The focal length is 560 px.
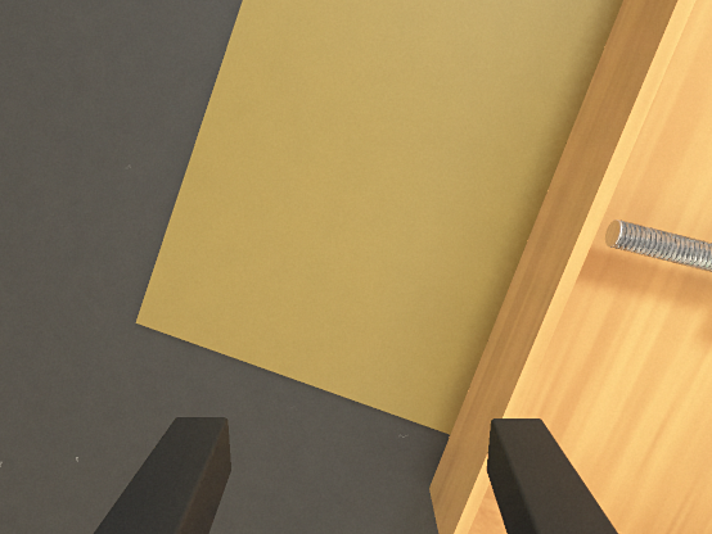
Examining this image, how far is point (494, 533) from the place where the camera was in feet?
0.546

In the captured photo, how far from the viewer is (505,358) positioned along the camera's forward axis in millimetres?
154

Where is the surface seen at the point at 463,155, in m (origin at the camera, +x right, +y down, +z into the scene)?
(0.030, -0.031, 0.158)

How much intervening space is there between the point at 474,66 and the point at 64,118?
0.112 metres

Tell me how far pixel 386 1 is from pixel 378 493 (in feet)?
0.493

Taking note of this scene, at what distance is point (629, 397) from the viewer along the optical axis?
174 mm

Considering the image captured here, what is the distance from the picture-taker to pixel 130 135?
0.157m

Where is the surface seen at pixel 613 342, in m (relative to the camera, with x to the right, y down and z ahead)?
(0.079, 0.023, 0.169)

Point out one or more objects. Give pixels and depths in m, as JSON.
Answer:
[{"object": "tray", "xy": [668, 344], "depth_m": 0.169}]

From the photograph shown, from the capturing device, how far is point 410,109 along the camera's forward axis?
154mm

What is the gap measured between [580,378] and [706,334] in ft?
0.132

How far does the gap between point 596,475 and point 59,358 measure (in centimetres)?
17.3

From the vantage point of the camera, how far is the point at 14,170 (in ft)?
0.523

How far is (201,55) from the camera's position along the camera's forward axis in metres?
0.152

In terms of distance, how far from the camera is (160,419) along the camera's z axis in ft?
0.589
